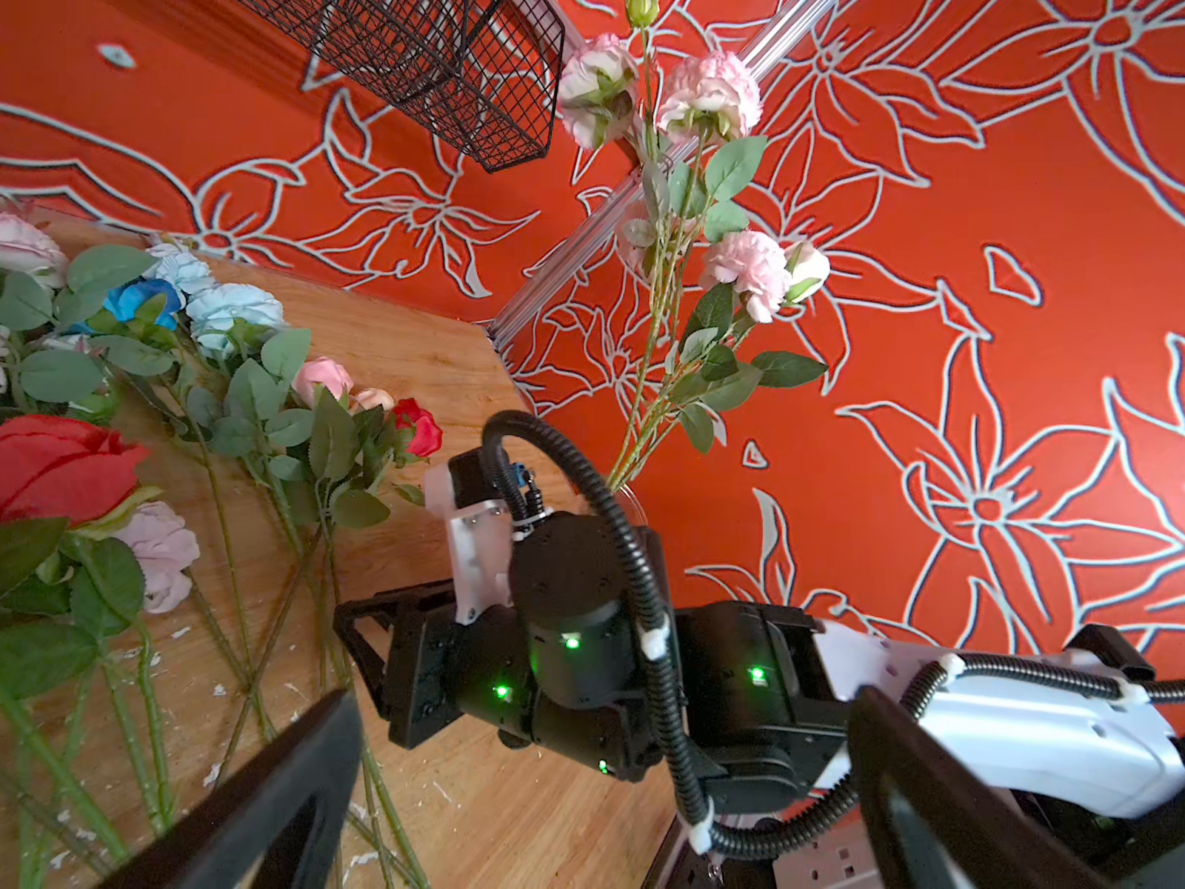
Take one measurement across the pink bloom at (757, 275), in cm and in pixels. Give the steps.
Actual span ≈ 6.8 cm
Edge pixels: (712, 246), (784, 293)
Span in pixels = √((784 − 712)² + (293 − 246)²) = 86 px
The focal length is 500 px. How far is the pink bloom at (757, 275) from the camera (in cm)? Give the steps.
Depth = focal length × actual span / span in pixels = 500 × 6.8 / 86 = 39.5 cm
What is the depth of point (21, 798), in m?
0.240
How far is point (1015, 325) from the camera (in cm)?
59.7
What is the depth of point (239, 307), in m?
0.432
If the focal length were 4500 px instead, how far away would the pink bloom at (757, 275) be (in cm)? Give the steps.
Depth = focal length × actual span / span in pixels = 4500 × 6.8 / 86 = 355.8 cm
